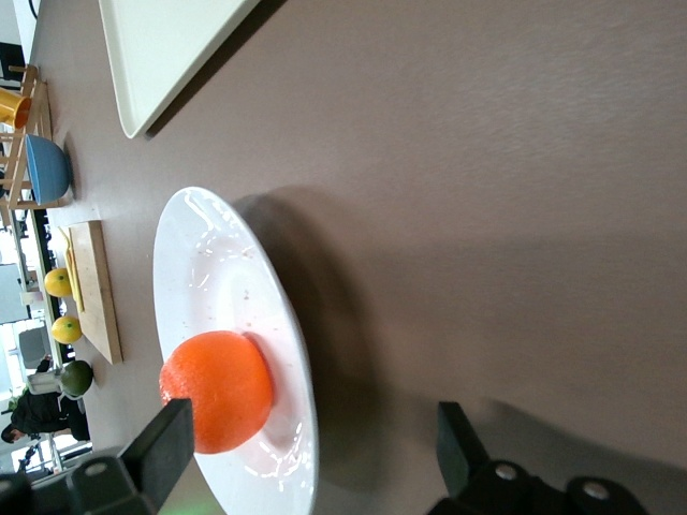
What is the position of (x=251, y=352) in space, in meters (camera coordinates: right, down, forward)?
(-0.060, 0.059, 0.261)

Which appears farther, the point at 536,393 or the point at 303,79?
the point at 303,79

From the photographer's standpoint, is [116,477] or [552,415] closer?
[116,477]

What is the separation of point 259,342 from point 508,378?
6.68 inches

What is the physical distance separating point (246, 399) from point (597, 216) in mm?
206

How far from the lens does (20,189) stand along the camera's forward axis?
0.97 meters

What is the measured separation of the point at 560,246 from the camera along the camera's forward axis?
0.12 metres

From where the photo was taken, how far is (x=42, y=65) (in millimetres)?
872

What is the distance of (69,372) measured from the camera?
1020 millimetres

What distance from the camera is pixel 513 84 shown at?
0.13 m

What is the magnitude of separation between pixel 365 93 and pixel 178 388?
0.19m

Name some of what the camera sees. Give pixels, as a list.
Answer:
- plate (231, 323)

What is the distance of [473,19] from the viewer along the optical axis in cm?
13.4

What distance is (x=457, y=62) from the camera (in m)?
0.14

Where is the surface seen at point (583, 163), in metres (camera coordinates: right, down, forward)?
(0.067, -0.027, 0.116)

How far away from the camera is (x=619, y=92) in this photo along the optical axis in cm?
10.7

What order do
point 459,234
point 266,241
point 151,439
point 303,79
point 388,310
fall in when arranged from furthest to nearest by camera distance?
point 266,241 → point 303,79 → point 388,310 → point 459,234 → point 151,439

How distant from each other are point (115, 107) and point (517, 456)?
0.54 metres
